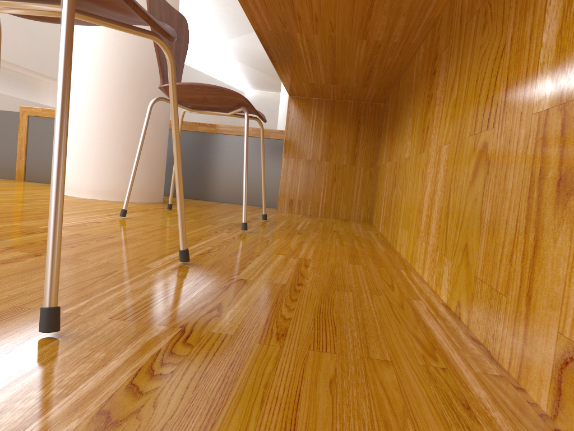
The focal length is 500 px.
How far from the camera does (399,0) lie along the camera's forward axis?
3.37 feet

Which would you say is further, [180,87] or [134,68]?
[134,68]

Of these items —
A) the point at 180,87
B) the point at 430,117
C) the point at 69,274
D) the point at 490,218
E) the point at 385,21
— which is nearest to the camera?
the point at 490,218

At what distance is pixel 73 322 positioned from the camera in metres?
0.50

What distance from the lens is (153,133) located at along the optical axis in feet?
6.91

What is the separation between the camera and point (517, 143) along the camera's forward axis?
0.53 m

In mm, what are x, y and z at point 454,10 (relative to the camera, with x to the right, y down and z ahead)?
(314, -383, 930)

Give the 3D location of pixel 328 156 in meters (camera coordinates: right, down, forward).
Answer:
(0.20, -0.28, 2.34)

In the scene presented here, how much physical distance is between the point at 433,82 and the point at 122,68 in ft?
4.51

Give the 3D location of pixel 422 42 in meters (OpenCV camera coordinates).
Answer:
(0.36, -0.45, 1.30)

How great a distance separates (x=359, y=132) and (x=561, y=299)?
1984mm

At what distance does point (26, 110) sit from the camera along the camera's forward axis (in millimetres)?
2725

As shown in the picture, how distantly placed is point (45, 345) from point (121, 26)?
18.4 inches

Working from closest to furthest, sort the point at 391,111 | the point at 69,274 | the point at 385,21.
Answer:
the point at 69,274 < the point at 385,21 < the point at 391,111

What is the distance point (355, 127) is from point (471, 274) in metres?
1.75

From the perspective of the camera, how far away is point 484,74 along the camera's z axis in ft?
2.24

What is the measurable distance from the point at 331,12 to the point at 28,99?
14.1 feet

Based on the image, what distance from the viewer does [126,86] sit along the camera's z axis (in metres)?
2.01

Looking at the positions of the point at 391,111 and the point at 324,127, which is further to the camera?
the point at 324,127

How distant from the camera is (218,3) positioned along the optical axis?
276 inches

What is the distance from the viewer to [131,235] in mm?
1120

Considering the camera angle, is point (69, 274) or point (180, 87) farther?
point (180, 87)

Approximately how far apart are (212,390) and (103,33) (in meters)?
1.93
